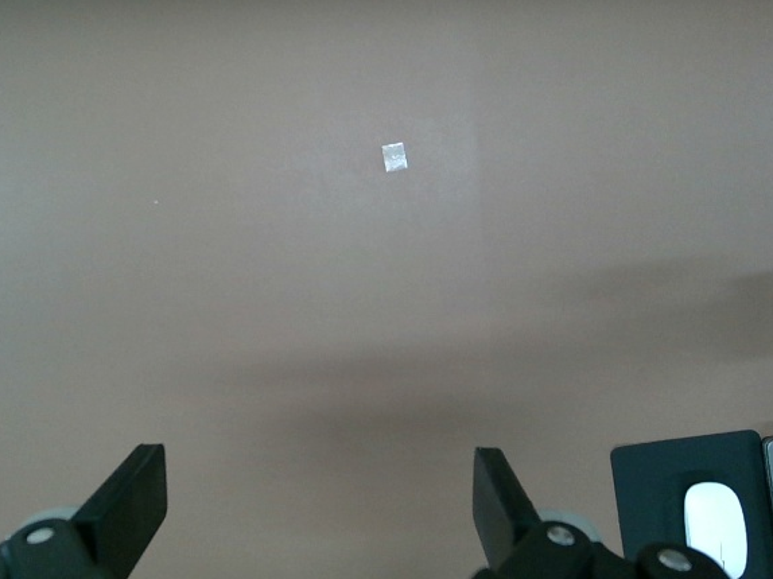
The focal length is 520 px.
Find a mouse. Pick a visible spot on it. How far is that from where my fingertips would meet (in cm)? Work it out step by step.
Where the fingertips would meet: pixel (321, 459), depth ≈ 16.4 cm
Mouse: pixel (714, 525), depth ≈ 56.7 cm
Ahead = object depth - fingertip depth = 56.7 - 16.4 = 40.3 cm
Right of the fingertips ≈ 40.4 cm
Down from the fingertips ≈ 22.7 cm
Straight-line distance = √(ahead² + right² + down²) = √(40.3² + 40.4² + 22.7²) = 61.4 cm
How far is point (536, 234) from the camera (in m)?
0.576
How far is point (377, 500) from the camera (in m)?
0.599
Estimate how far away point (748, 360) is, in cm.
56.7
